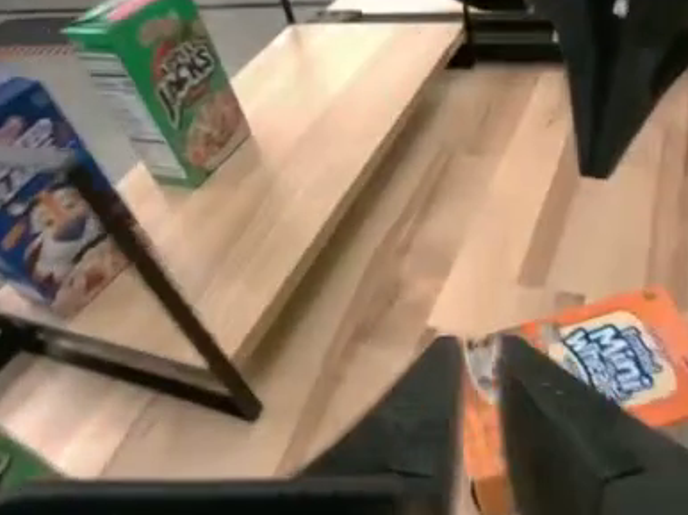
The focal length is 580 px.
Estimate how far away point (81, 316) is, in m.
0.344
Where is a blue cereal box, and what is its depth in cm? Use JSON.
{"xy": [15, 209], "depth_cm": 30.2}
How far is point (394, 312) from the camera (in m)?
0.363
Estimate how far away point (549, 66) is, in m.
0.542
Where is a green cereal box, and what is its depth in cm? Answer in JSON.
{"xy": [141, 38], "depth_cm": 35.6}
